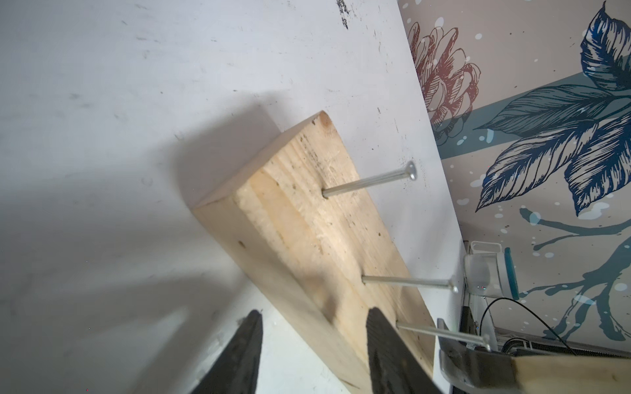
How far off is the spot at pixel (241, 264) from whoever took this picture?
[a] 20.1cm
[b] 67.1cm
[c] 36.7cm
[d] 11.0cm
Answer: d
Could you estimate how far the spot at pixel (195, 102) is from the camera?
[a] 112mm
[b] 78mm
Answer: a
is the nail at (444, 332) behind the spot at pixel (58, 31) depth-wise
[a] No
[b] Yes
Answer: b
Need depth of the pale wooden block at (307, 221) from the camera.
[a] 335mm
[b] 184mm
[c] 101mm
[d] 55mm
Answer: c
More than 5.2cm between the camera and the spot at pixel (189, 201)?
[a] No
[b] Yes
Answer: b
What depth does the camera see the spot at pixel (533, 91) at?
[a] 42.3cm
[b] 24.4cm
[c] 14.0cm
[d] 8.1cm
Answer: a
